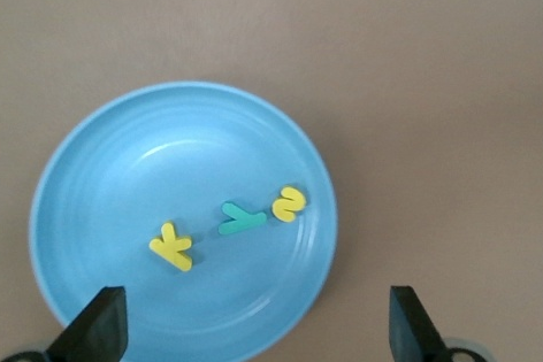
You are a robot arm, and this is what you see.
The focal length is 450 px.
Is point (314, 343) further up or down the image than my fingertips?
down
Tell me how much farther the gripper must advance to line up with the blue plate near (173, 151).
15 cm
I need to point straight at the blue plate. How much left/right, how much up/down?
7 cm left, 3 cm up
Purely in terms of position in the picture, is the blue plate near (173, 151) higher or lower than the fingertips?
higher
